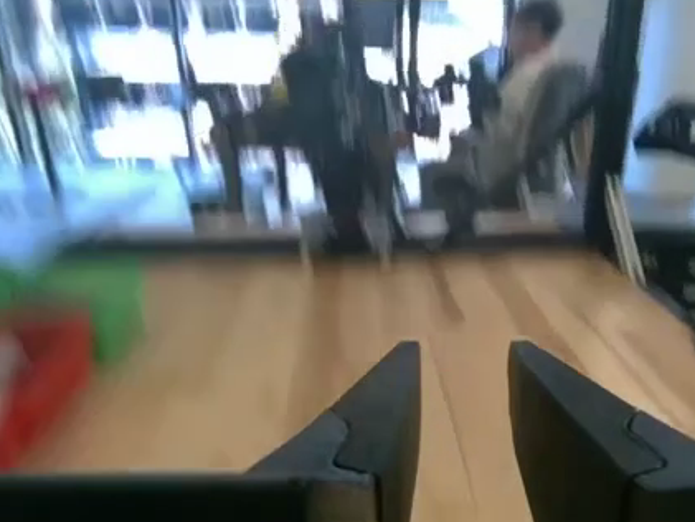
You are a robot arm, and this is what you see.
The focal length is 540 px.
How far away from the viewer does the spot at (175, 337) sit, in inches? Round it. Its depth is about 21 inches.
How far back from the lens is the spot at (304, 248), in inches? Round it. Roughly 30 inches.
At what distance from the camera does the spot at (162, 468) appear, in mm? Roughly 367 millimeters.
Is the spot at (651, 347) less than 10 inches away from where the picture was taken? nope
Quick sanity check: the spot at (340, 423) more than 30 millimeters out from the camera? yep
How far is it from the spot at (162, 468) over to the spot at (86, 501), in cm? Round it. ~37 centimeters
